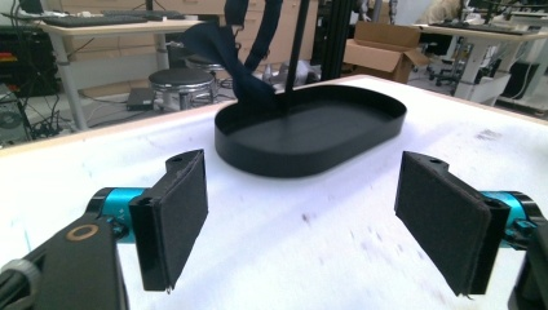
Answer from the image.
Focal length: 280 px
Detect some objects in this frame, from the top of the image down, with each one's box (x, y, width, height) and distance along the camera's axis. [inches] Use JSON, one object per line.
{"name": "black keyboard", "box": [101, 10, 83, 11], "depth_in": 61.3}
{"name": "black keyboard", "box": [43, 16, 104, 12], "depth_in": 46.8}
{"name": "white desk", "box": [40, 21, 158, 108], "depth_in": 59.6}
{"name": "cardboard box", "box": [344, 22, 85, 62], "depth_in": 73.7}
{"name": "black keyboard", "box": [429, 22, 105, 13], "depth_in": 67.1}
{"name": "white desk", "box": [416, 25, 132, 81], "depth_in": 70.9}
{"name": "office chair", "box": [419, 34, 35, 40], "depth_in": 146.2}
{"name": "office chair", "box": [429, 37, 40, 57], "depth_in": 147.0}
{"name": "black round stool", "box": [149, 68, 66, 42], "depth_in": 52.4}
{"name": "white desk", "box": [0, 76, 548, 234], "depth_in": 8.4}
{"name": "black oval tray", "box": [215, 85, 192, 93], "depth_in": 15.8}

